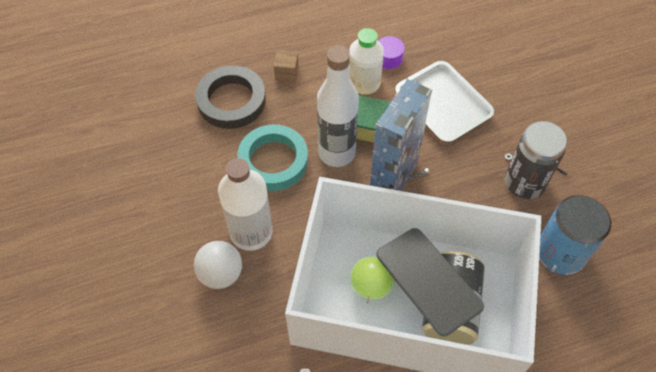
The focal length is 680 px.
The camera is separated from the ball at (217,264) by 931 millimeters.
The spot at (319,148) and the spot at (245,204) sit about 213 millimeters from each other.
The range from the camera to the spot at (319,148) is 1072 millimeters.
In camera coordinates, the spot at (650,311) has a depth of 962 millimeters.
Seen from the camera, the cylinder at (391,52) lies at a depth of 1171 millimeters.
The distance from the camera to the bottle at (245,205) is 903 millimeters.
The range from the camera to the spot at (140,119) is 1135 millimeters.
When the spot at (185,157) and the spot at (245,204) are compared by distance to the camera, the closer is the spot at (245,204).
